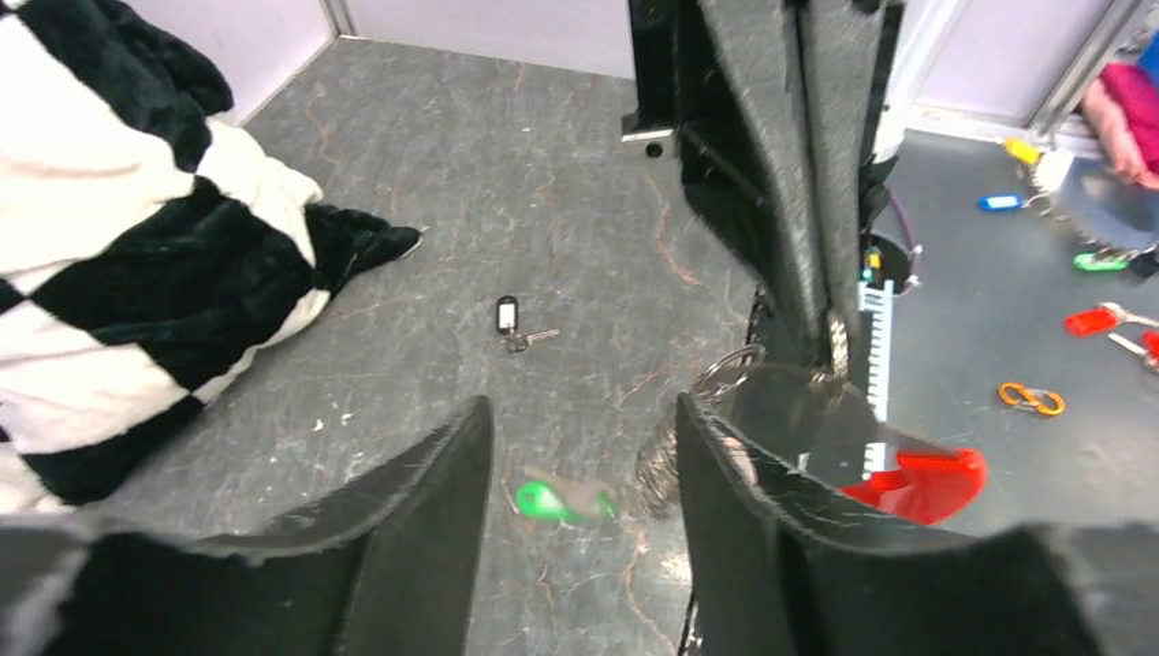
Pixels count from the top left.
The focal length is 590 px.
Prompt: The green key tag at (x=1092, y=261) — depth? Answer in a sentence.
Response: The distance from the camera to the green key tag at (x=1092, y=261) is 60.3 cm.

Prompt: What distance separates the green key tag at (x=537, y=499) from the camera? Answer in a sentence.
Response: From the look of it, the green key tag at (x=537, y=499) is 48.5 cm from the camera.

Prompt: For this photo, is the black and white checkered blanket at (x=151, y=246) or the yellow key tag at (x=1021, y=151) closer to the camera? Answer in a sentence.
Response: Checking the black and white checkered blanket at (x=151, y=246) against the yellow key tag at (x=1021, y=151), the one with less depth is the black and white checkered blanket.

